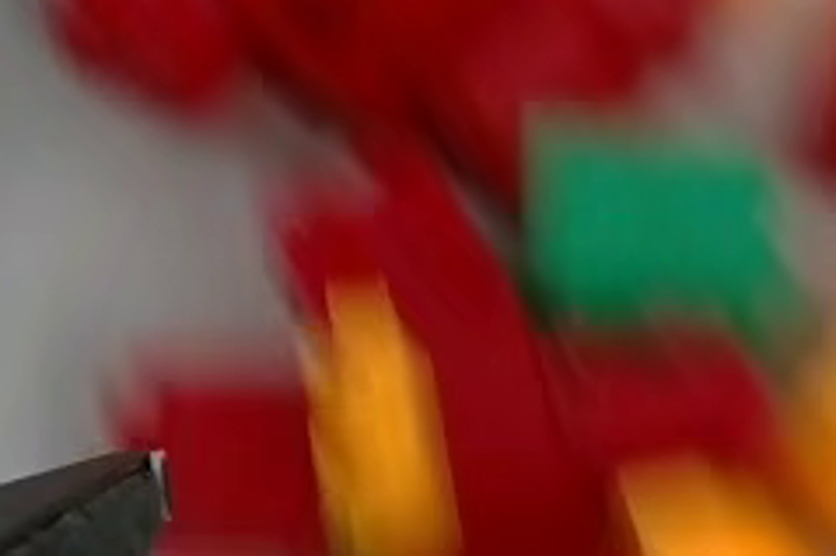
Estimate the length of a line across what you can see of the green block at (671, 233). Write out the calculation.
Physical size ~ 3.8 cm
Endpoints: (527, 222), (775, 242)
Apparent size = sqrt((775 - 527)**2 + (242 - 222)**2) = 249 px
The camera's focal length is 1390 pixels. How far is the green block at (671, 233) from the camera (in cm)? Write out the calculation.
Distance = focal length * physical size / apparent size = 1390 * 3.8 / 249 = 21.2 cm
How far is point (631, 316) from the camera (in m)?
0.20
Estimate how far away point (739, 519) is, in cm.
18.6
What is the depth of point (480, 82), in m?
0.23
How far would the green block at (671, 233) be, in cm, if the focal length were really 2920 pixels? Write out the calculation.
Distance = focal length * physical size / apparent size = 2920 * 3.8 / 249 = 44.6 cm
